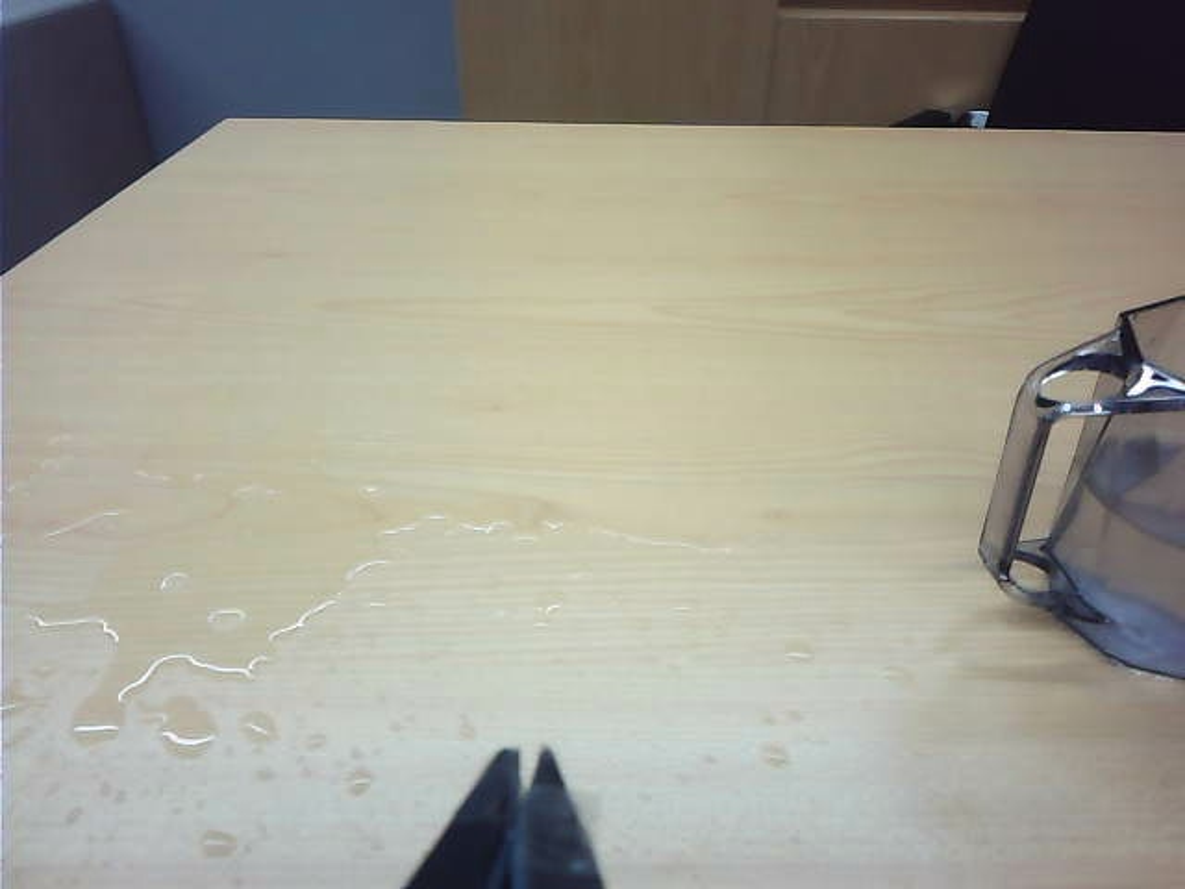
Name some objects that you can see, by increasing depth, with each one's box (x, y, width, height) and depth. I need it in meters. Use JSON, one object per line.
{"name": "water spill", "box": [200, 830, 37, 28], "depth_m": 0.222}
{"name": "water spill", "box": [346, 767, 28, 29], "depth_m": 0.238}
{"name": "water spill", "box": [759, 743, 30, 26], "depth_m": 0.247}
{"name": "water spill", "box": [159, 696, 58, 62], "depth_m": 0.251}
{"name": "water spill", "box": [239, 711, 41, 32], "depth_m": 0.252}
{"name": "water spill", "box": [0, 682, 39, 35], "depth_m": 0.258}
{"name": "clear plastic pitcher", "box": [979, 296, 206, 382], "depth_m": 0.264}
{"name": "water spill", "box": [783, 641, 32, 22], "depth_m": 0.279}
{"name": "wooden cabinet", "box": [454, 0, 574, 124], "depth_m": 1.365}

